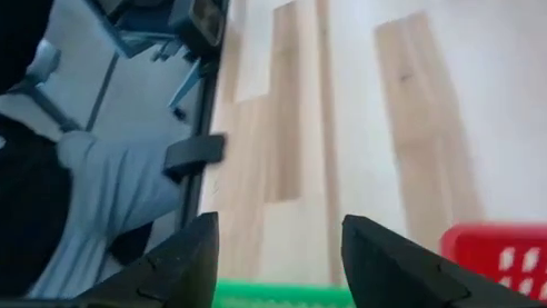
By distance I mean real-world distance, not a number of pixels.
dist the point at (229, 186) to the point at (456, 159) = 15cm
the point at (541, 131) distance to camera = 20cm
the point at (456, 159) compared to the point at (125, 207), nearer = the point at (456, 159)
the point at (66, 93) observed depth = 247cm
